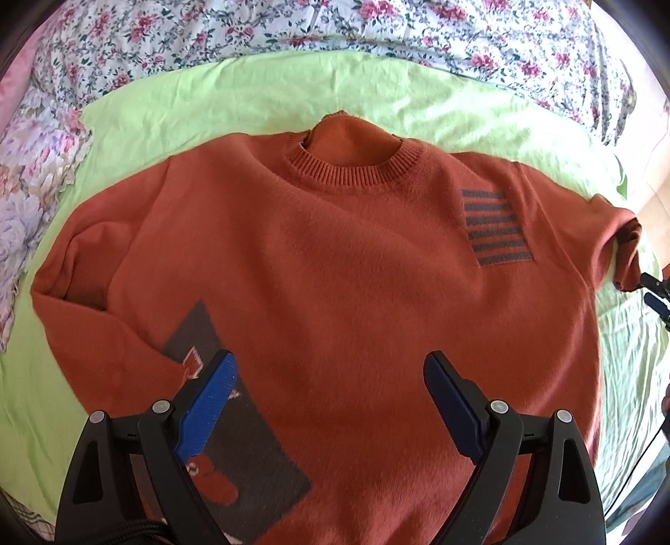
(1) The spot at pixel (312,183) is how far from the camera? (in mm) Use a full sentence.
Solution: The spot at pixel (312,183) lies at roughly 210 millimeters from the camera.
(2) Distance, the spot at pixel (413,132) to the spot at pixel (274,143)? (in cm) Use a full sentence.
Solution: The estimated distance from the spot at pixel (274,143) to the spot at pixel (413,132) is 17.3 centimeters.
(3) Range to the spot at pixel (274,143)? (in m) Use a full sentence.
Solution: The z-distance from the camera to the spot at pixel (274,143) is 0.235 meters.
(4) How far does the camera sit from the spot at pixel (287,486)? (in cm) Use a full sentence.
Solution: Measured from the camera, the spot at pixel (287,486) is 11.4 centimeters away.
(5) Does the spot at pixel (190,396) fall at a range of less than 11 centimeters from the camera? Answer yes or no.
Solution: yes
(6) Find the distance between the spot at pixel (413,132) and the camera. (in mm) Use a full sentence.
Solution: The depth of the spot at pixel (413,132) is 275 millimeters.
